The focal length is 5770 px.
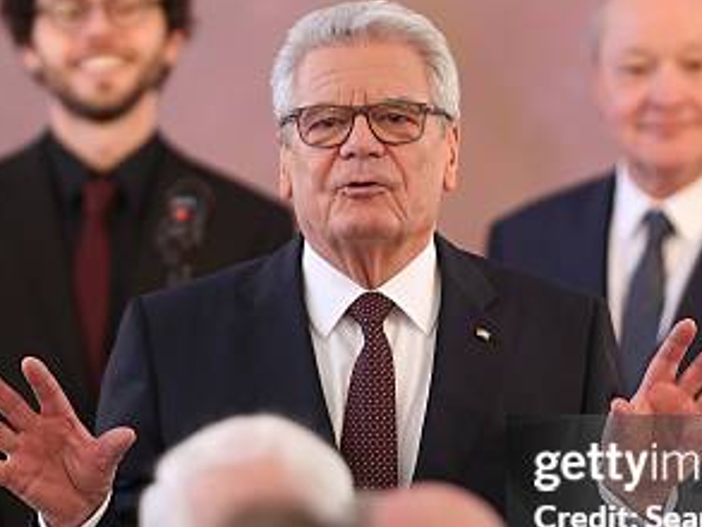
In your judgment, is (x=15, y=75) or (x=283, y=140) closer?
(x=283, y=140)

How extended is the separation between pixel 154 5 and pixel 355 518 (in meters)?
7.49

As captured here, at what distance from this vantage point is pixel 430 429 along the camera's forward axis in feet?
22.3

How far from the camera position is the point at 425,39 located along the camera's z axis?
23.1 feet

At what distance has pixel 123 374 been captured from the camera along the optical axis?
6949mm

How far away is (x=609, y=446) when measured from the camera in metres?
6.24

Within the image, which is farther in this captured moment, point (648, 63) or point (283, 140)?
point (648, 63)

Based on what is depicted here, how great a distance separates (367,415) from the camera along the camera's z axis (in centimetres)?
687

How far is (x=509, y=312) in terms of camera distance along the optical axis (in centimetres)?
708

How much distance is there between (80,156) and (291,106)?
14.3ft

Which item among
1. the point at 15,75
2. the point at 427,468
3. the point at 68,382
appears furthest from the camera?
the point at 15,75

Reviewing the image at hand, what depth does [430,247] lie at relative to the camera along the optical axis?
7172mm

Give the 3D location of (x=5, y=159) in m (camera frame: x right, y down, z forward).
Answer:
(-0.69, -0.21, 11.52)

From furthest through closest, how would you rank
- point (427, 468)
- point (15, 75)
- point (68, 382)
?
point (15, 75), point (68, 382), point (427, 468)

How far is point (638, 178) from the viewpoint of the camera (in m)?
10.9

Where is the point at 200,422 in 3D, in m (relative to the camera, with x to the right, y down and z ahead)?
(-0.18, 0.19, 6.78)

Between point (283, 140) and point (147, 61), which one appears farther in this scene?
point (147, 61)

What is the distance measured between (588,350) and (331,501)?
8.61 feet

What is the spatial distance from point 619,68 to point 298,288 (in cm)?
418

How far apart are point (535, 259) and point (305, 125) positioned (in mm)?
3986

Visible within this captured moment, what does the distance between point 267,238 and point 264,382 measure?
13.7 feet

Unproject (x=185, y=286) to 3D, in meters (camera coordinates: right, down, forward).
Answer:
(-0.21, 0.03, 7.17)

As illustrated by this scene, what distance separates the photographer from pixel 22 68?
14.6 meters
